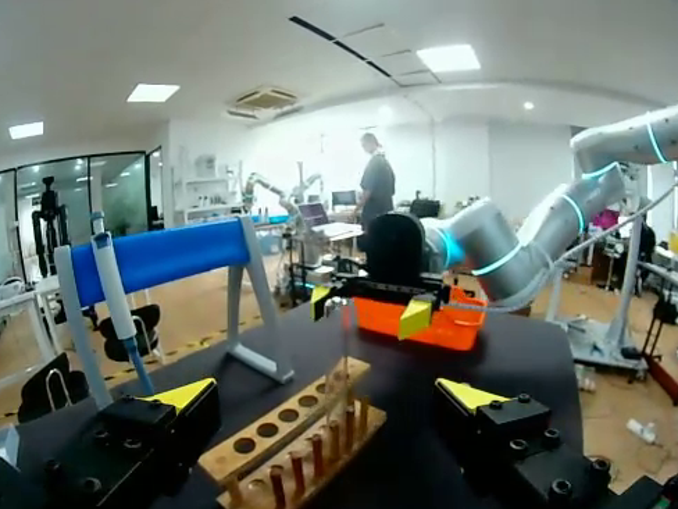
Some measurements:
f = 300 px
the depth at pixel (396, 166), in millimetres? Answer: Depth: 5545 millimetres.
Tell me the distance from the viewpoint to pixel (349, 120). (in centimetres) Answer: 521.9 centimetres from the camera.
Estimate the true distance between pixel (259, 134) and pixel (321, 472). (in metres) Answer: About 5.971 metres apart.
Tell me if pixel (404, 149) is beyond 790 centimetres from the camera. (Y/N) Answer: N
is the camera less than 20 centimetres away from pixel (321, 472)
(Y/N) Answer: N
